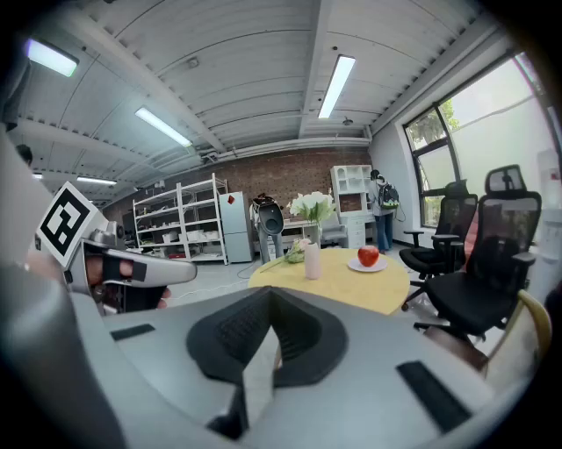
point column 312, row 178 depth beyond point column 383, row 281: 2.73 m
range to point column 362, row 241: 2.45 m
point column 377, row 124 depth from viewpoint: 2.17 m
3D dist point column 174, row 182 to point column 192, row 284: 3.07 m
